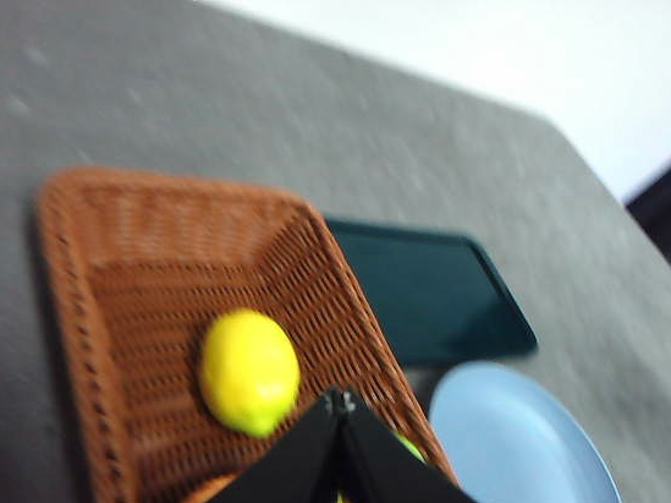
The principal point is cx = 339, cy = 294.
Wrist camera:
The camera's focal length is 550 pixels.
What move, in cm along the camera axes (x right, y down, z forward), would bring the gripper's fingertips exactly to the lemon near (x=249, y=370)?
(-4.9, 1.5, 17.5)
